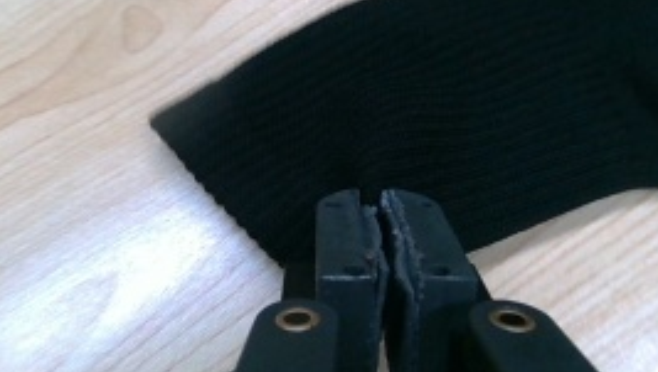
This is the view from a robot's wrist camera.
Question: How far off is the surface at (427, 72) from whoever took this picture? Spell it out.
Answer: One hundred twenty-two millimetres.

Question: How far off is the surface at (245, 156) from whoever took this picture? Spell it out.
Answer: One hundred eleven millimetres.

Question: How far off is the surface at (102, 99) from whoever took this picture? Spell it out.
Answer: One hundred thirty-eight millimetres.

